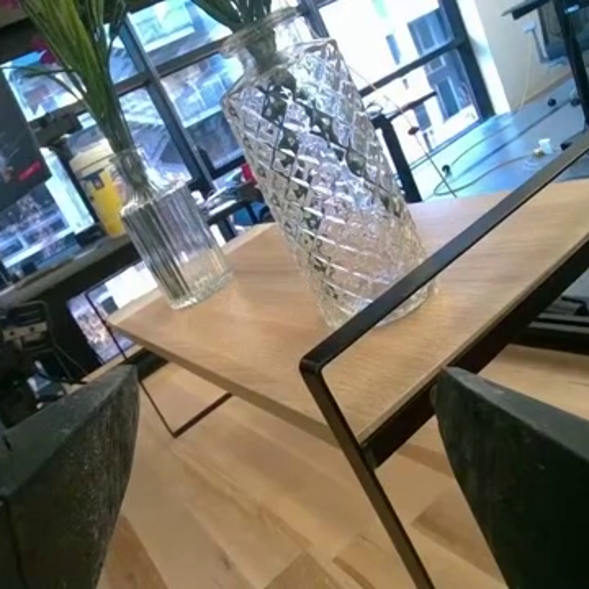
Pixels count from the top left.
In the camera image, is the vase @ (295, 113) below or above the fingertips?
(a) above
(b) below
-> a
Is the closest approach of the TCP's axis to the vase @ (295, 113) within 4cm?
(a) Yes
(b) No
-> b
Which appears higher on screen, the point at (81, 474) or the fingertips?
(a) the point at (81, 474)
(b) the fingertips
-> b
